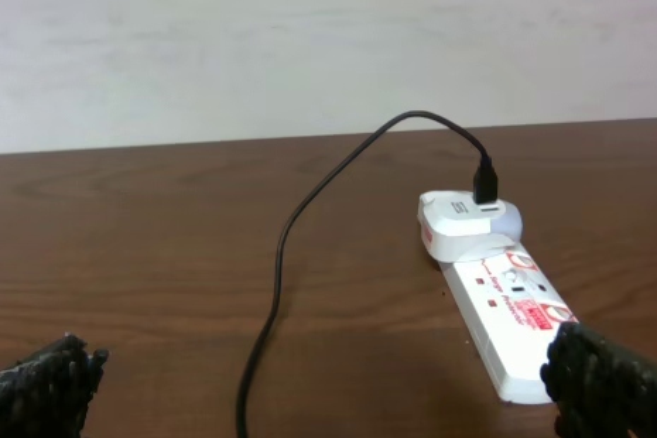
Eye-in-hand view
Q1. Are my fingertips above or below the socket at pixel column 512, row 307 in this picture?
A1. Below

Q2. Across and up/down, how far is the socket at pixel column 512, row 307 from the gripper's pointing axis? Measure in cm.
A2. 13.1 cm to the right and 10.9 cm down

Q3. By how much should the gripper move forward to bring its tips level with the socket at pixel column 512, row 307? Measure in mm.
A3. 170 mm

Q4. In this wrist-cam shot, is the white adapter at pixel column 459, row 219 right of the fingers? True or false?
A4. True

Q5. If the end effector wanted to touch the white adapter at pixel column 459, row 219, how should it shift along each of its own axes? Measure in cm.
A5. 10.9 cm to the right, 7.5 cm down and 22.7 cm forward

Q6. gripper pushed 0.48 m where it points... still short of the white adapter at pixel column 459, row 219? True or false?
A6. False

